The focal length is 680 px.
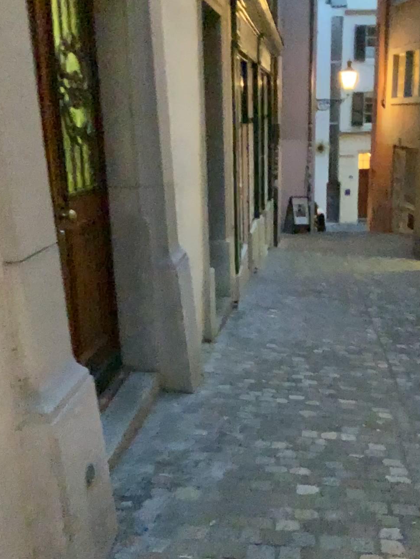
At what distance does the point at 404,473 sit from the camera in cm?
308

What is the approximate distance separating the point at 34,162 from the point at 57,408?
755 millimetres

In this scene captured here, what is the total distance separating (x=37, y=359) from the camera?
2103 millimetres

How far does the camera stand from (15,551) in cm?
199

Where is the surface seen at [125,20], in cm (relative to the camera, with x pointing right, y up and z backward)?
(-43, 134, -361)

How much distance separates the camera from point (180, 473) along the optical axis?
3.04 metres

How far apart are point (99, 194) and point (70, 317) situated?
2.29ft

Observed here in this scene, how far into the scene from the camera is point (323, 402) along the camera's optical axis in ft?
13.3

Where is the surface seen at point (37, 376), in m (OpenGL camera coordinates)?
(-0.53, -0.30, -2.10)

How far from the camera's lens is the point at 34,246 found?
2092mm

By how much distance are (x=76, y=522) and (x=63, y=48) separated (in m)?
2.35

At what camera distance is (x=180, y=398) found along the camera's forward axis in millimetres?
4015

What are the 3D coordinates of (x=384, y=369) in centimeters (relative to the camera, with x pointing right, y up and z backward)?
(123, -63, -473)

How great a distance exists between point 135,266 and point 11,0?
2.11m

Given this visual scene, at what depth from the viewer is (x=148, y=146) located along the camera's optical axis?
12.5ft

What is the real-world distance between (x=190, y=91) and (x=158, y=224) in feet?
3.98

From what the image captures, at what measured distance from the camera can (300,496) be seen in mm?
2836
